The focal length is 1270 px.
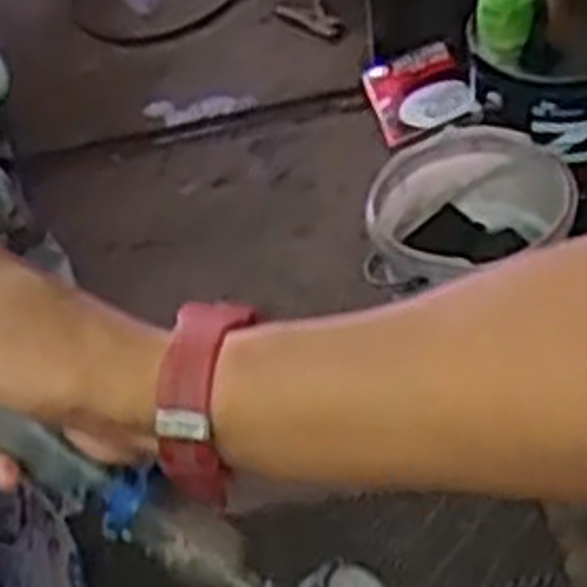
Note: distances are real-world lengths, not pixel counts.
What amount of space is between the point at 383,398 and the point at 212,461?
76 mm

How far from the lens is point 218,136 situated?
8.392ft

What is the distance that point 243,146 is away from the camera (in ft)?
8.336

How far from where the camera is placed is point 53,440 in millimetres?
524

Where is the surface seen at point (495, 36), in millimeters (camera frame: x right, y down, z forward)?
(296, -373, 1936)

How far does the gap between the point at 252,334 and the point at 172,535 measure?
0.102 m

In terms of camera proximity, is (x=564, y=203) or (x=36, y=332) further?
(x=564, y=203)

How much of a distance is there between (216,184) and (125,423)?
2.060 meters

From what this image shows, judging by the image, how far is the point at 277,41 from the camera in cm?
274.9

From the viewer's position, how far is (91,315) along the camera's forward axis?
502 mm

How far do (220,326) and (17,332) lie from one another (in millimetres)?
79

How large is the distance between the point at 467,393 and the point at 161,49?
8.174ft

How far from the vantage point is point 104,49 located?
2.821 meters

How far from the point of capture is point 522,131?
1958 millimetres

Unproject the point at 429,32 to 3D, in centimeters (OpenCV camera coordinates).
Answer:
(25.7, -48.8, 248.9)

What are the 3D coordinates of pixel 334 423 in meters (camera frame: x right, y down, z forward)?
(0.015, 0.048, 0.471)

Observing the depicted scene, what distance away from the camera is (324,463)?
1.583 ft

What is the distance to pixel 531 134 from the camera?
196.0 cm

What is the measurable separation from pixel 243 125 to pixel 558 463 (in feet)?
7.042
